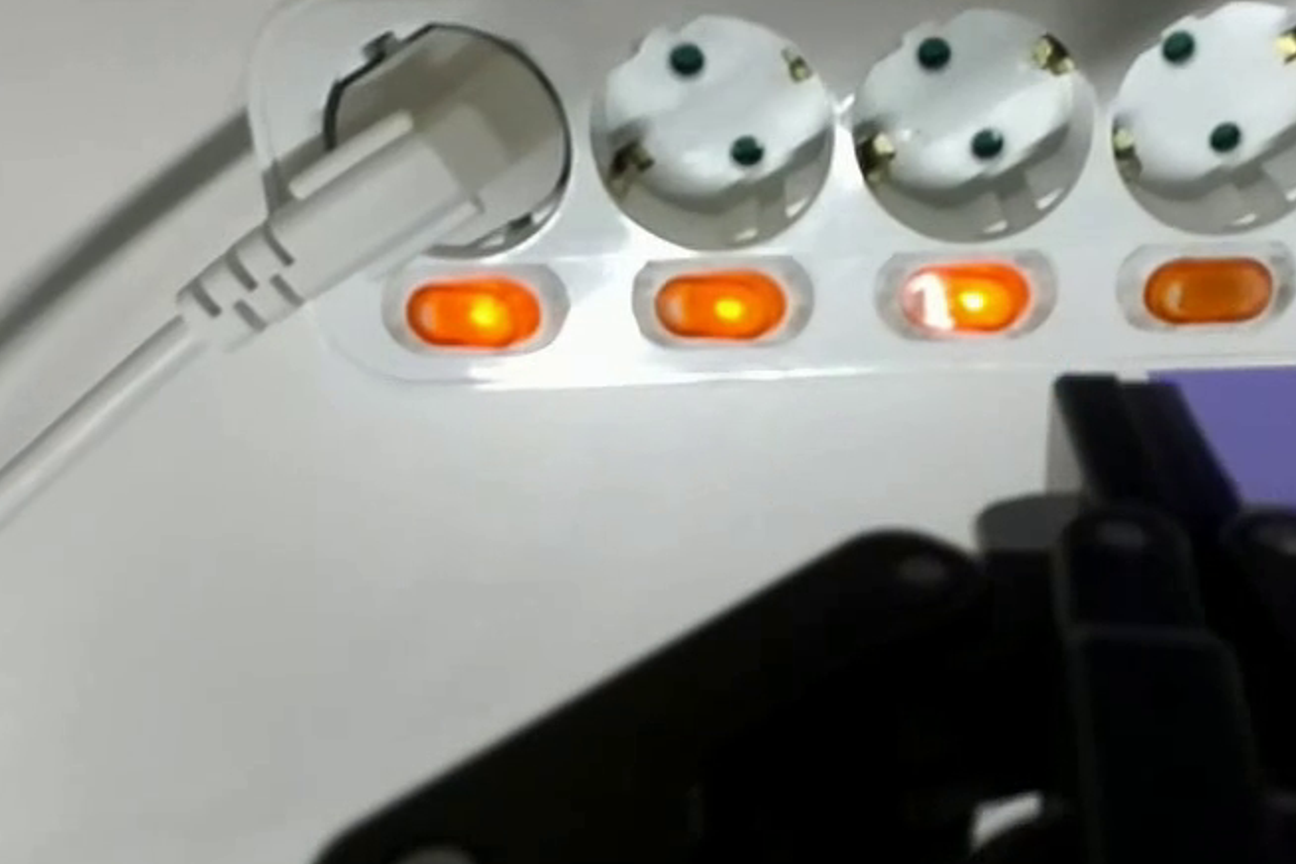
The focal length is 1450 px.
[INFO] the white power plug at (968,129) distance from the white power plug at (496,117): 0.080 m
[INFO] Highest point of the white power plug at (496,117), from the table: 0.057 m
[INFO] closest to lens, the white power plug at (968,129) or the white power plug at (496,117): the white power plug at (496,117)
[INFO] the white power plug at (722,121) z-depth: 0.251 m
